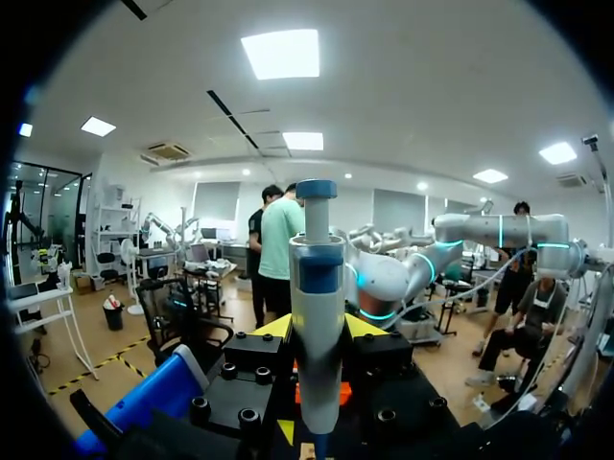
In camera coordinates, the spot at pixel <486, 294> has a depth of 2.85 m.
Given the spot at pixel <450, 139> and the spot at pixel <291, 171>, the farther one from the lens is the spot at pixel <291, 171>.
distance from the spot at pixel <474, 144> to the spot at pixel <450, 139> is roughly 0.42 m
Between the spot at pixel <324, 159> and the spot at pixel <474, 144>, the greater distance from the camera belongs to the spot at pixel <324, 159>.
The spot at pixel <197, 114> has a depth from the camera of 1.92 m.
